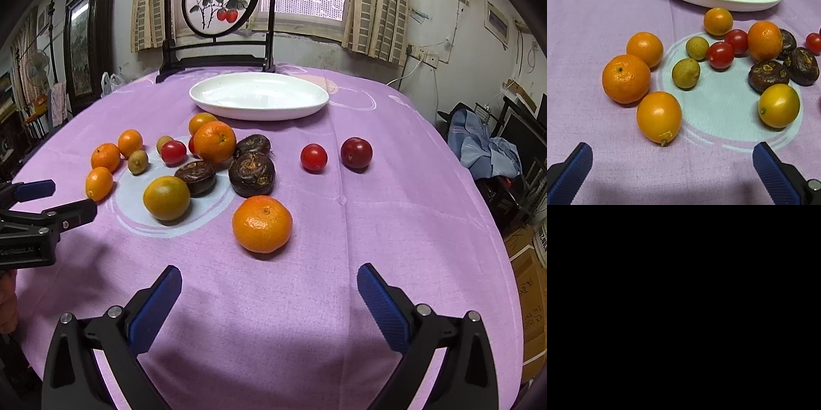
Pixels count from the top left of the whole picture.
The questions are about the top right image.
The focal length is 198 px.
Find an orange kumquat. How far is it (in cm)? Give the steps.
Position in the image: (659, 117)
Edges: (648, 138), (670, 94)
Span in pixels = √((670 − 648)² + (138 − 94)²) = 49 px
Actual span ≈ 3.7 cm
Distance from the camera = focal length × actual span / span in pixels = 198 × 3.7 / 49 = 15.0 cm
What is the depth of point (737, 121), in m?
0.165
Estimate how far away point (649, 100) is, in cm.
14.3
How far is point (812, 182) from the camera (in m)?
0.062
